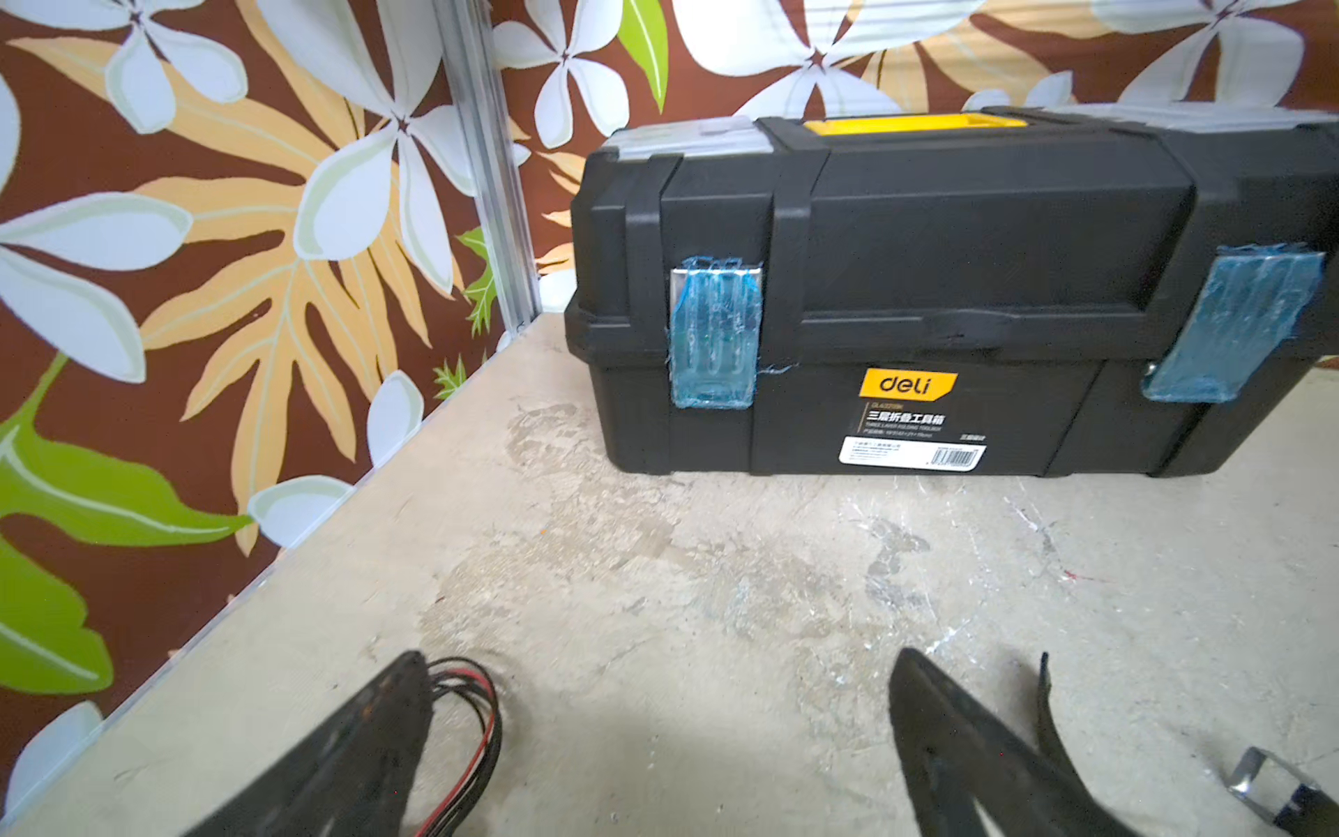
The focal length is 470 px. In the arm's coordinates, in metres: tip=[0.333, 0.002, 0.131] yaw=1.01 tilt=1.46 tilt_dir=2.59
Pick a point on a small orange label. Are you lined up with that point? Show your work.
Small orange label: at (909, 385)
Going straight down, the gripper lands: below the image
Gap right in the image ≈ 0.136 m
Gap up in the image ≈ 0.178 m
Image right, in the arm's axes = (cos(yaw), sin(yaw)) = (cos(1.01), sin(1.01)) = (0.532, 0.847)
Image up, in the arm's axes = (-sin(yaw), cos(yaw)) = (-0.847, 0.532)
Move = gap right × image right + gap up × image up = 0.136 × (0.532, 0.847) + 0.178 × (-0.847, 0.532) = (-0.078, 0.210) m
New position = tip + move = (0.333, 0.002) + (-0.078, 0.210) = (0.255, 0.212) m
Distance to move = √((-0.078)² + 0.210²) = 0.224 m
Lined up (within 0.02 m)? 0.224 ≥ 0.02, so no
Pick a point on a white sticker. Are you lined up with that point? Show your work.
White sticker: at (862, 451)
Going straight down, the gripper lands: below the image
Gap right in the image ≈ 0.121 m
Gap up in the image ≈ 0.183 m
Image right, in the arm's axes = (cos(yaw), sin(yaw)) = (cos(1.01), sin(1.01)) = (0.532, 0.847)
Image up, in the arm's axes = (-sin(yaw), cos(yaw)) = (-0.847, 0.532)
Move = gap right × image right + gap up × image up = 0.121 × (0.532, 0.847) + 0.183 × (-0.847, 0.532) = (-0.091, 0.200) m
New position = tip + move = (0.333, 0.002) + (-0.091, 0.200) = (0.242, 0.202) m
Distance to move = √((-0.091)² + 0.200²) = 0.220 m
Lined up (within 0.02 m)? 0.220 ≥ 0.02, so no
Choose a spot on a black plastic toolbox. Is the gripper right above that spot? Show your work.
Black plastic toolbox: at (987, 263)
Going straight down, the gripper lands: below the image
Gap right in the image ≈ 0.157 m
Gap up in the image ≈ 0.175 m
Image right, in the arm's axes = (cos(yaw), sin(yaw)) = (cos(1.01), sin(1.01)) = (0.532, 0.847)
Image up, in the arm's axes = (-sin(yaw), cos(yaw)) = (-0.847, 0.532)
Move = gap right × image right + gap up × image up = 0.157 × (0.532, 0.847) + 0.175 × (-0.847, 0.532) = (-0.065, 0.226) m
New position = tip + move = (0.333, 0.002) + (-0.065, 0.226) = (0.268, 0.228) m
Distance to move = √((-0.065)² + 0.226²) = 0.235 m
Lined up (within 0.02 m)? 0.235 ≥ 0.02, so no
